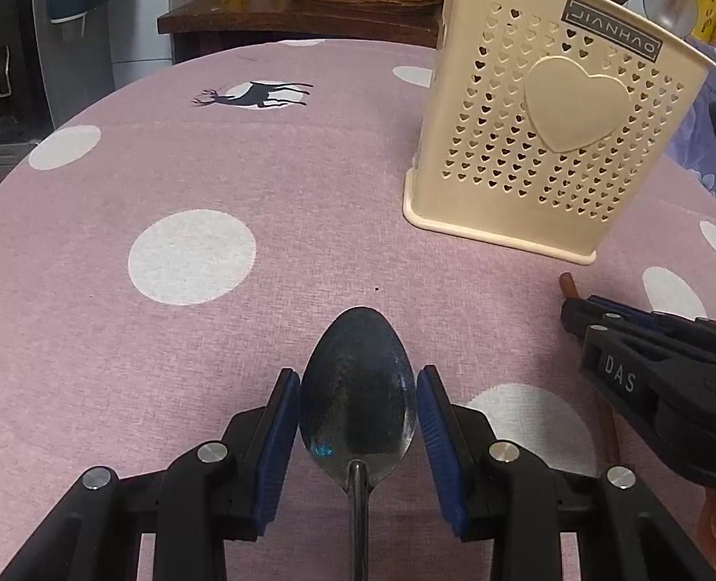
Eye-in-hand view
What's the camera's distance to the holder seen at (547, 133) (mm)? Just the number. 170
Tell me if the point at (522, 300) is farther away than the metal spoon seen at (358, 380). Yep
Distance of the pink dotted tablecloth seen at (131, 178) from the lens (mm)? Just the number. 232
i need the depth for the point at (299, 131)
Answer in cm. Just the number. 28.7
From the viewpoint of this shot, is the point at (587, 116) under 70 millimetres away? Nope
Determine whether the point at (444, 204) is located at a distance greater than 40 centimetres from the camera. Nope
